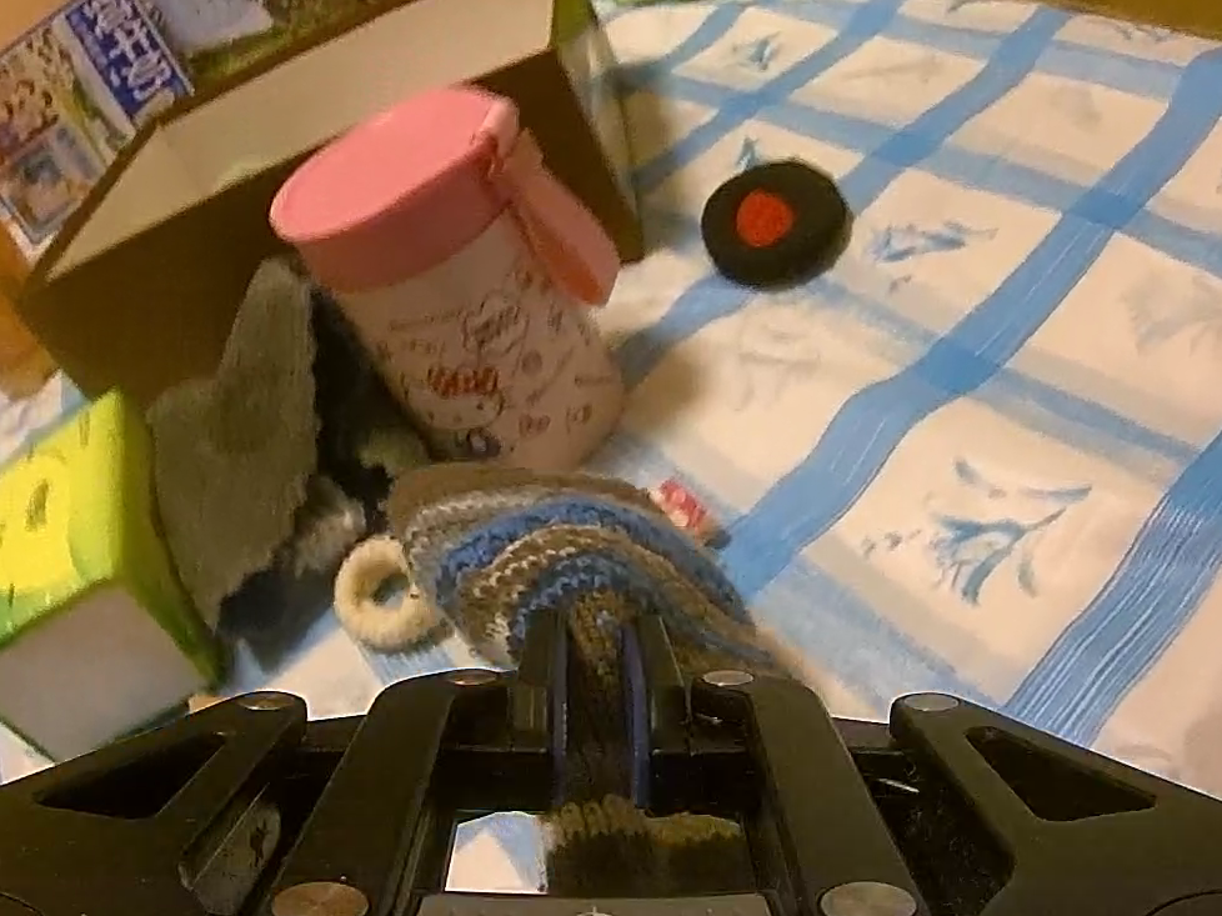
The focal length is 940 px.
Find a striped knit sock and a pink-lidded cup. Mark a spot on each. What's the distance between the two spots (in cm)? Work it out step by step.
Striped knit sock: at (501, 549), depth ≈ 14.1 cm
Pink-lidded cup: at (466, 266), depth ≈ 30.9 cm
Offset across the image ≈ 7.5 cm
Depth offset = 30.9 - 14.1 = 16.8 cm
Distance = √(offset across the image² + depth offset²) = √(7.5² + 16.8²) = 18.4 cm
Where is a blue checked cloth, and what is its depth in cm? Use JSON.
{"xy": [1140, 424], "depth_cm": 27.3}
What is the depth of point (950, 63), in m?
0.477
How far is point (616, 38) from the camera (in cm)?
68.0
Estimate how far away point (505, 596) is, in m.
0.135
